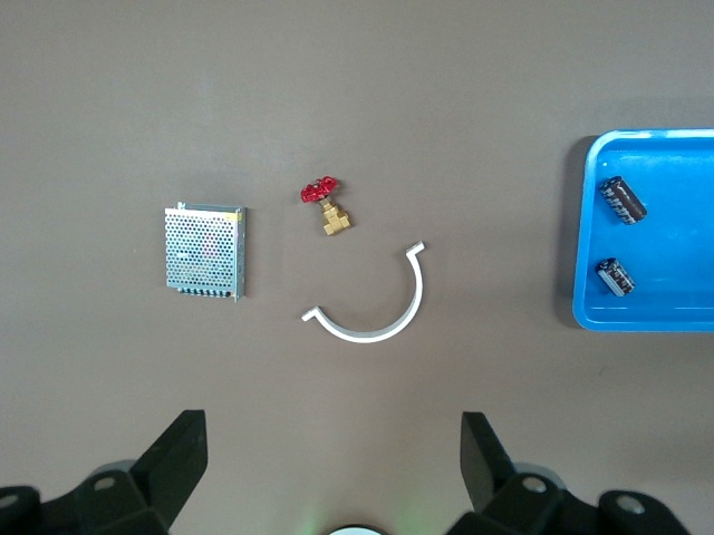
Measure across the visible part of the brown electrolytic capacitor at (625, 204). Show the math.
True size ≈ 6.6 cm
Opposite edges: (608, 180), (638, 221)
Size in pixels = √((638 - 608)² + (221 - 180)²) = 51 px
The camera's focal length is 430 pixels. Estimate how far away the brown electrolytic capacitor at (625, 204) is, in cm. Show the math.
Distance = focal length · true size / size in pixels = 430 · 6.6 / 51 = 55.6 cm
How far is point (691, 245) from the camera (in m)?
0.58
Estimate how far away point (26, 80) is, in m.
0.59
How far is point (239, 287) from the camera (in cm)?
60.7
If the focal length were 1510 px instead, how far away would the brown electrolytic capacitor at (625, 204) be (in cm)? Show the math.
Distance = focal length · true size / size in pixels = 1510 · 6.6 / 51 = 195.4 cm
